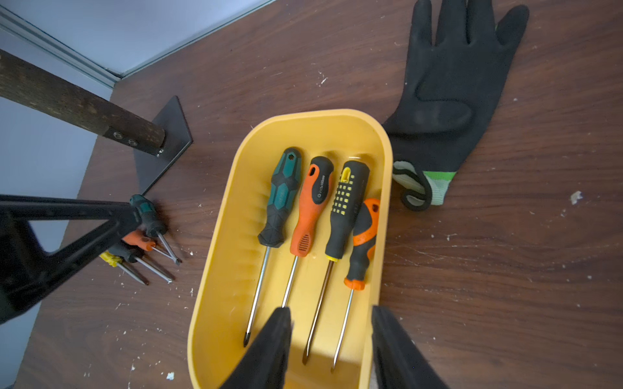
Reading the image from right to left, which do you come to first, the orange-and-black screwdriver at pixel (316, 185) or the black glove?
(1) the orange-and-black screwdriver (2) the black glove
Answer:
(2)
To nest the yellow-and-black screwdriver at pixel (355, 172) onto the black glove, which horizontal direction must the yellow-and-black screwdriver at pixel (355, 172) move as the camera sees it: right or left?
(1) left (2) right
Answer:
(2)
